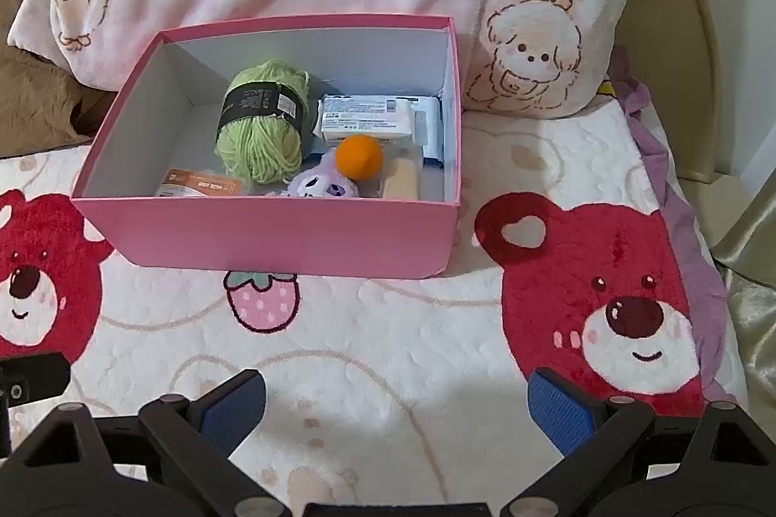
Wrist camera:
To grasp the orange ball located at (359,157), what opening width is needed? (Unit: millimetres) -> I'd estimate 40 millimetres.
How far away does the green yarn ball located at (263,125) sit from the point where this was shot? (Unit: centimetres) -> 34.8 centimetres from the camera.
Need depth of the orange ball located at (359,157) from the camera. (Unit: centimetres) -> I'd estimate 35.9 centimetres.
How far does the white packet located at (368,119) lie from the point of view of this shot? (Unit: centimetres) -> 38.5 centimetres, roughly.
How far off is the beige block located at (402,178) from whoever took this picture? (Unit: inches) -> Depth: 14.4 inches.
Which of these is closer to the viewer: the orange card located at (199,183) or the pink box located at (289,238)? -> Going with the pink box.
